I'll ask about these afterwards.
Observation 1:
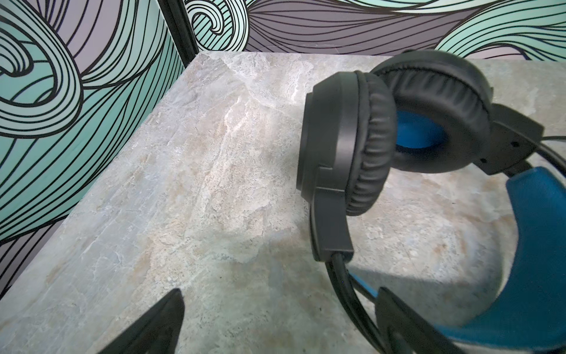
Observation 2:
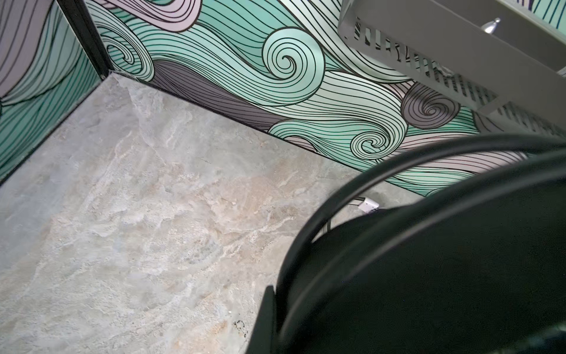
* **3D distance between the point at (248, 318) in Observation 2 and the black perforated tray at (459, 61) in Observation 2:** 47 centimeters
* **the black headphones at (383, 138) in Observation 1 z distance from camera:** 11 centimeters
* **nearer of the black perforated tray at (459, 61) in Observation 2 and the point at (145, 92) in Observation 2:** the black perforated tray at (459, 61) in Observation 2
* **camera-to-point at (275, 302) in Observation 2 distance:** 8 centimeters
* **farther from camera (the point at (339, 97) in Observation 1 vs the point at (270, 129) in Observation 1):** the point at (270, 129) in Observation 1
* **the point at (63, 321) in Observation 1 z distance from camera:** 15 centimeters
